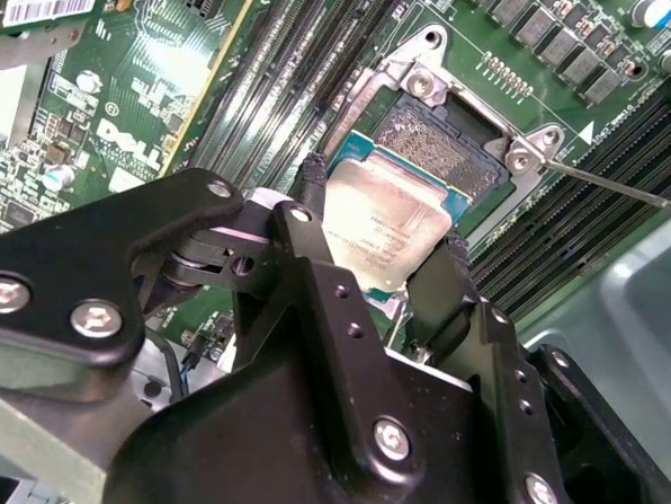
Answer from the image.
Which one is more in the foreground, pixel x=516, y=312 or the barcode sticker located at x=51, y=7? The barcode sticker located at x=51, y=7.
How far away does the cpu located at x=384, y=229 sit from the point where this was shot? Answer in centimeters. Approx. 14.6 centimetres.
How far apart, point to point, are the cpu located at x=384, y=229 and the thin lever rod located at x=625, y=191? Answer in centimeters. Approx. 7.1 centimetres.
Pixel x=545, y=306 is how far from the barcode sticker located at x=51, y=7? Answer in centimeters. Approx. 20.6 centimetres.
